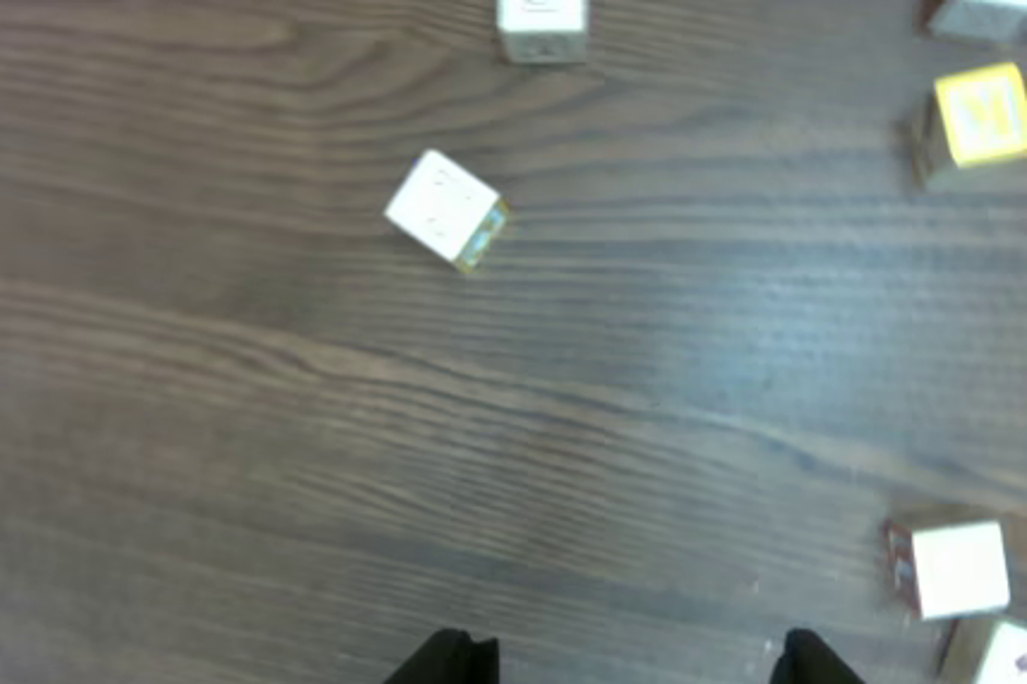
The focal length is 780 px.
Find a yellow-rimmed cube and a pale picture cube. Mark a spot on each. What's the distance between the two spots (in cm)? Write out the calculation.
Yellow-rimmed cube: pixel (975, 130), depth: about 26.9 cm
Pale picture cube: pixel (447, 210), depth: about 27.5 cm
Difference across the image: about 18.6 cm
Depth difference = 27.5 - 26.9 = 0.6 cm
Straight-line distance = sqrt(difference across the image^2 + depth difference^2) = sqrt(18.6^2 + 0.6^2) = 18.6 cm
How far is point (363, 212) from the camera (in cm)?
30.8
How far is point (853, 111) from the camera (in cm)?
30.2
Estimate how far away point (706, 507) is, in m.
0.30
